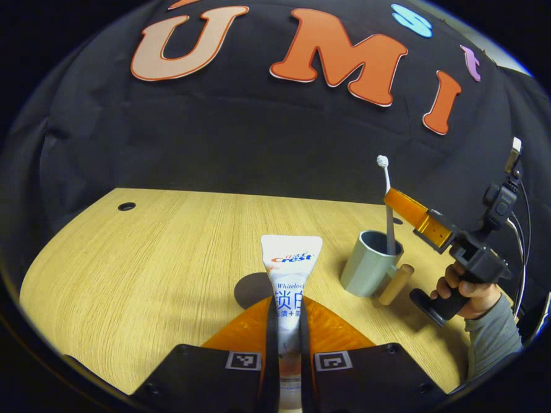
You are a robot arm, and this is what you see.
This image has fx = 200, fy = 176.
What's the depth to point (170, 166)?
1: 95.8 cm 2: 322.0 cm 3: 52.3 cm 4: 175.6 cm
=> 3
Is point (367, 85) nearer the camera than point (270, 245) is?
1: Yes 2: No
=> 2
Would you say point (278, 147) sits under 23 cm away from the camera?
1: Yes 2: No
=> 2
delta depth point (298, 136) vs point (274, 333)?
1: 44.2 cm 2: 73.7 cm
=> 1
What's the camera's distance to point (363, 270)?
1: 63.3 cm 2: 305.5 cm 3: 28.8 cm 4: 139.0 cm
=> 3
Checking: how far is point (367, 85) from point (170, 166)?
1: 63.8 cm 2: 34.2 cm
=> 1
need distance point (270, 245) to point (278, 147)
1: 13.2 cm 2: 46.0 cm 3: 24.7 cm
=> 2
